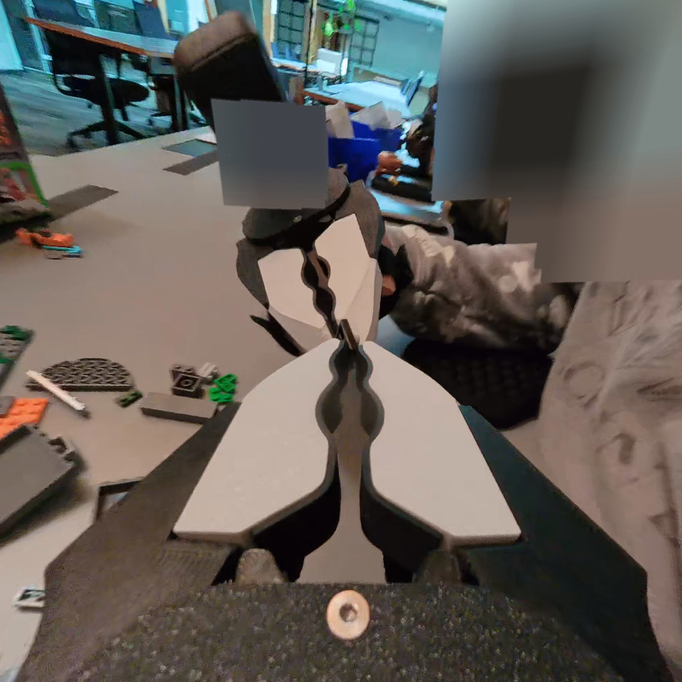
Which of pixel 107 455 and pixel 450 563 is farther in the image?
pixel 107 455

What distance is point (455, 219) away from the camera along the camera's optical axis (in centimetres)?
92.6

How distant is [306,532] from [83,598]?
0.036 meters

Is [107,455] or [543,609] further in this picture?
[107,455]

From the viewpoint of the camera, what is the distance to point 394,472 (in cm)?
7.3

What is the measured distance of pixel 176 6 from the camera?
191.08 inches

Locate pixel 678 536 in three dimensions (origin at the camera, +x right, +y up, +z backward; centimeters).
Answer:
(16.9, -9.8, -16.2)

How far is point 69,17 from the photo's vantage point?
2.909 meters

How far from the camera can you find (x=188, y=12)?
503.7 centimetres

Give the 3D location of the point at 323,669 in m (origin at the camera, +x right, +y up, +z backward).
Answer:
(-0.002, -0.041, -0.040)

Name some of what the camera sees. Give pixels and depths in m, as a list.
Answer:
- grey table (152, 296): 0.372 m

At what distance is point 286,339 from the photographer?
0.355 meters

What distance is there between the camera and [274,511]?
2.54 inches

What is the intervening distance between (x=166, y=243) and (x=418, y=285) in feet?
1.094

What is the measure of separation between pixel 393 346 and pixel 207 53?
0.275 m

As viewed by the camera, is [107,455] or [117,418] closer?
[107,455]

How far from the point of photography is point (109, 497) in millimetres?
195

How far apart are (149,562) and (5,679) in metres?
0.153
